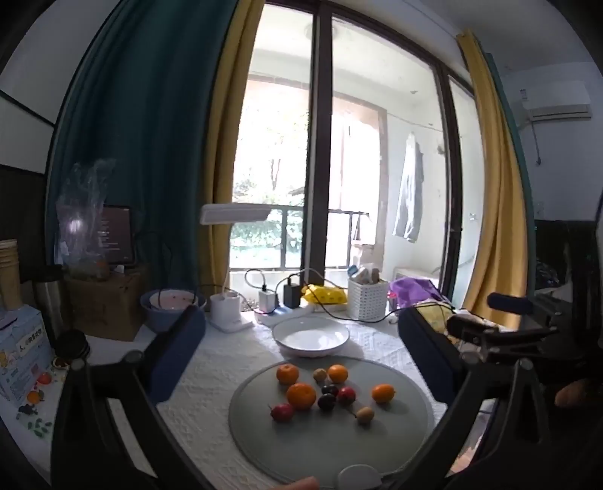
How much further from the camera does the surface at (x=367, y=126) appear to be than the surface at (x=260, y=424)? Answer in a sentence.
That's about 0.61 m.

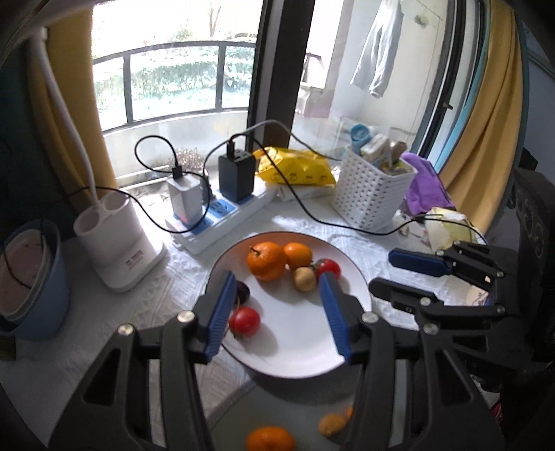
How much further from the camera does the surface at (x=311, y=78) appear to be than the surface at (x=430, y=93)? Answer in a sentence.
That's about 1.05 m.

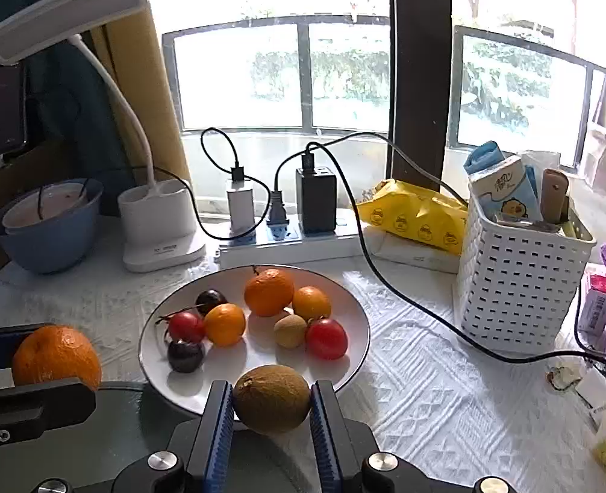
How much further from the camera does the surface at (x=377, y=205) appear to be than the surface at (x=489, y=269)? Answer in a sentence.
That's about 0.15 m.

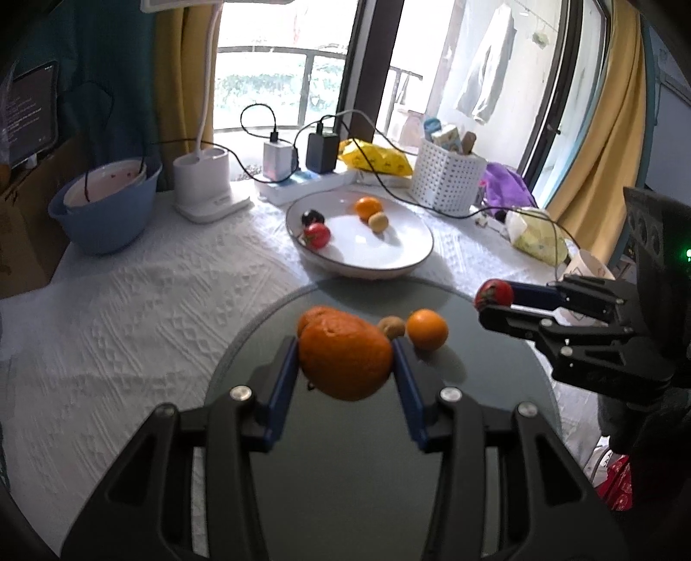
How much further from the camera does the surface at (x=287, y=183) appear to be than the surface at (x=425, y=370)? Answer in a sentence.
That's about 0.27 m.

